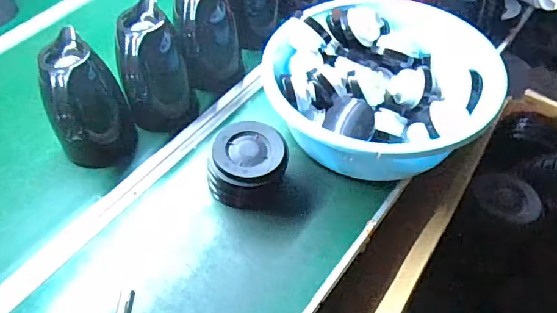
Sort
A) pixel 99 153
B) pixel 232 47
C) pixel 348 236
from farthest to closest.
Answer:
pixel 232 47
pixel 99 153
pixel 348 236

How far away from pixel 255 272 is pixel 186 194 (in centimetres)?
23.3

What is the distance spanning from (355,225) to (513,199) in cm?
29.6

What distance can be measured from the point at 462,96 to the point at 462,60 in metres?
0.07

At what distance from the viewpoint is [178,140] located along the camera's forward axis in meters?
0.84

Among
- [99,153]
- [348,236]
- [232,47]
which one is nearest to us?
[348,236]

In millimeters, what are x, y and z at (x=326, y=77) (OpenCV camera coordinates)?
(78, -129, 770)

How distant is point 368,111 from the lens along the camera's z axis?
741 mm

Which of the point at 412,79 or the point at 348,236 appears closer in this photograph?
the point at 348,236

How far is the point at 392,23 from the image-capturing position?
88.3 centimetres

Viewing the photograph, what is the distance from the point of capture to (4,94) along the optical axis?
107.3 centimetres

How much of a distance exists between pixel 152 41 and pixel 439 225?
1.830 feet

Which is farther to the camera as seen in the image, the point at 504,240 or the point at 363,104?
the point at 504,240

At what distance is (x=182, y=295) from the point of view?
2.164 feet

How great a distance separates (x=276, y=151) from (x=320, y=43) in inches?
8.89

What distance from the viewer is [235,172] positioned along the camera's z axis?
0.69 meters

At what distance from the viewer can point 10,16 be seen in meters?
1.22

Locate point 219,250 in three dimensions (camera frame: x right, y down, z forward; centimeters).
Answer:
(-8.8, 14.1, 70.3)

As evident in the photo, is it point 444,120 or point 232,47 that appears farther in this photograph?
point 232,47

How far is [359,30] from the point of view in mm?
807

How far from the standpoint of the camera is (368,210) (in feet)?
2.48

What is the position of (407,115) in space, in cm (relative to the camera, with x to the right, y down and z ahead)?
(21.6, -6.9, 80.1)

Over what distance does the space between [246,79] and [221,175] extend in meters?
0.30
